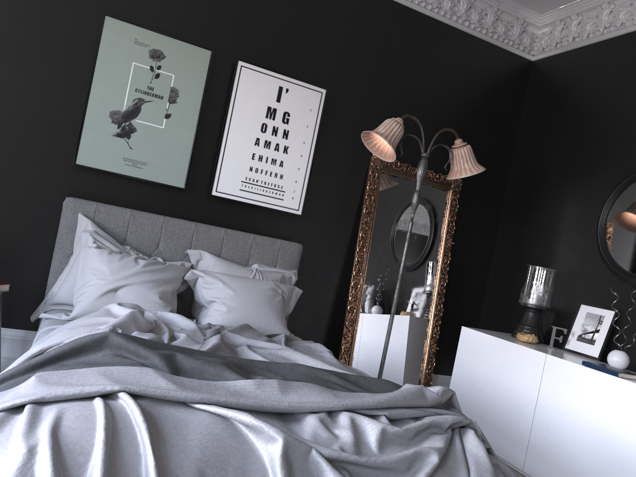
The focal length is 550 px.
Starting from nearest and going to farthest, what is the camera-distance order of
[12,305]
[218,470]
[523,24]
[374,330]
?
[218,470], [12,305], [374,330], [523,24]

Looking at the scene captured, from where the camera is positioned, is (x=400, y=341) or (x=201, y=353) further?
(x=400, y=341)

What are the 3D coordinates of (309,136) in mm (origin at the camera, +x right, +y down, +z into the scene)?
(-69, -927, 4510)

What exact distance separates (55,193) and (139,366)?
7.59 feet

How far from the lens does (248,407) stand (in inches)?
77.4

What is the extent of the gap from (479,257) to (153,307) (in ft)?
10.8

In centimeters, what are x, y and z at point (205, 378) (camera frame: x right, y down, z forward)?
(-44, 50, 214)

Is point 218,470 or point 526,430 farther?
point 526,430

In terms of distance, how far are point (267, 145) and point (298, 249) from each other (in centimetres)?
87

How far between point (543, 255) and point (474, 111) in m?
1.49

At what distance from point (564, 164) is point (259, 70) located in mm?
2768

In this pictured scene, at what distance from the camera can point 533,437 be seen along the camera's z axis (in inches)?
151

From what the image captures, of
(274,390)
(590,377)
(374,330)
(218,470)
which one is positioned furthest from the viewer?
(374,330)

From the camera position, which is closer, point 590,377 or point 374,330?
point 590,377

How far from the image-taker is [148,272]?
138 inches

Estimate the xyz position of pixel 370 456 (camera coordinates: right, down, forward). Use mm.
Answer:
(187, 738, 1959)

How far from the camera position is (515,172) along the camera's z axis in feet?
17.7

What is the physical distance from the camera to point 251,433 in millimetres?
1833

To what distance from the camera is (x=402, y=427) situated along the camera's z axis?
222 centimetres

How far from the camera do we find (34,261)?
3.82 meters

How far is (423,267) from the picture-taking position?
16.4 feet

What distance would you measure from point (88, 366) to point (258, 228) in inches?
101

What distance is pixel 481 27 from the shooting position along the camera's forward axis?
511 centimetres
